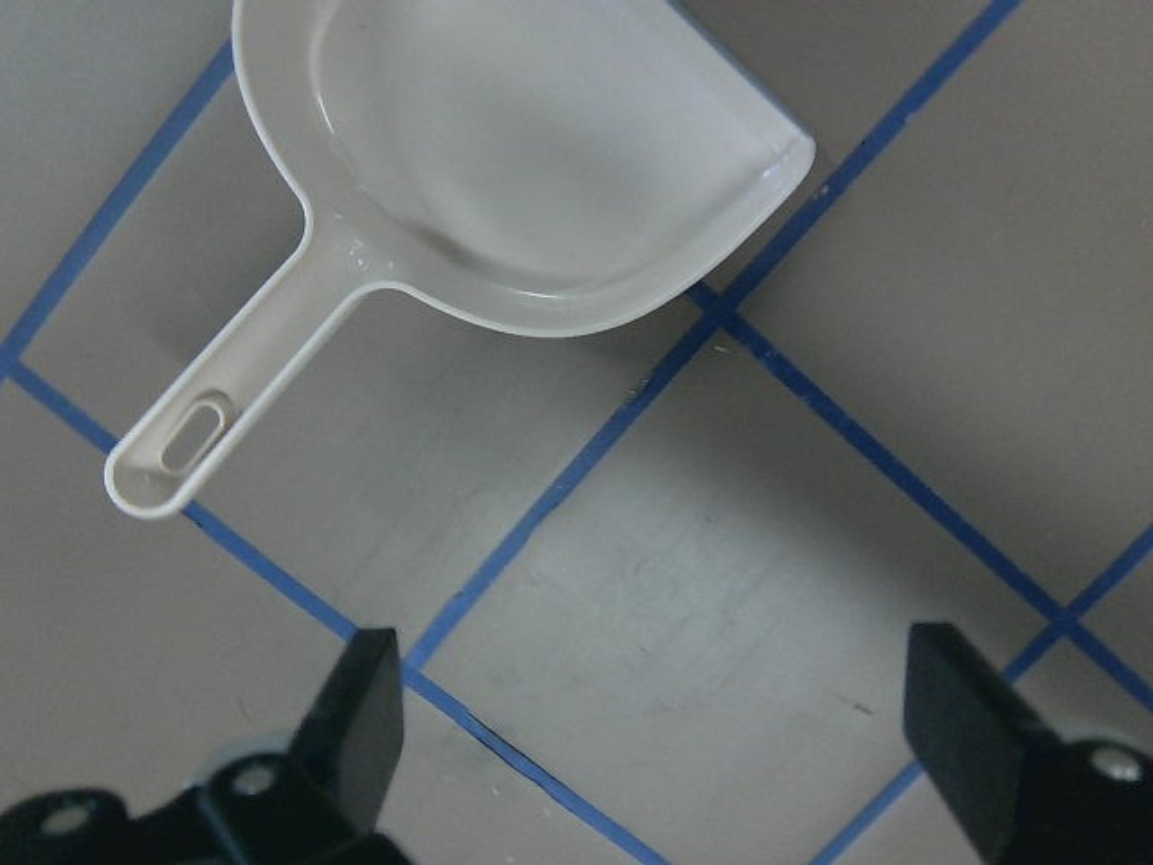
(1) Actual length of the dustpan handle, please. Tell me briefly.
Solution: Roughly 12.7 centimetres.
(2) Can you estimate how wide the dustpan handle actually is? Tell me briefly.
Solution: About 3.0 centimetres across.
